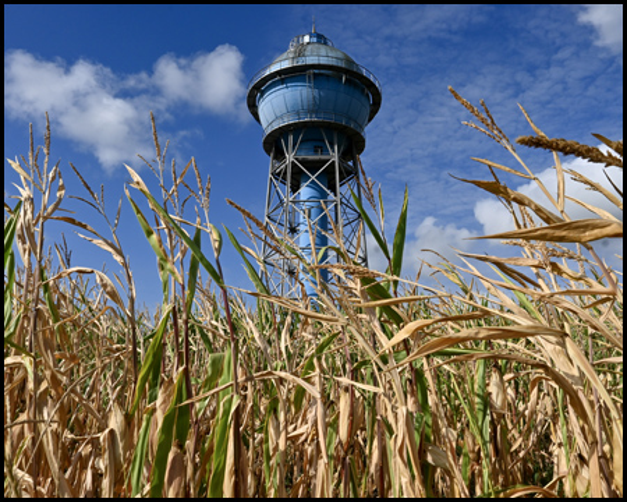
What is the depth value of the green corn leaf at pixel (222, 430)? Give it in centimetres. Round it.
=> 237 centimetres
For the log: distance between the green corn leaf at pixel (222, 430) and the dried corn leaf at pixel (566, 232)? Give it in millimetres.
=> 1237 millimetres
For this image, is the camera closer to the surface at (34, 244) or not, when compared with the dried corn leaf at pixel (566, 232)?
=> no
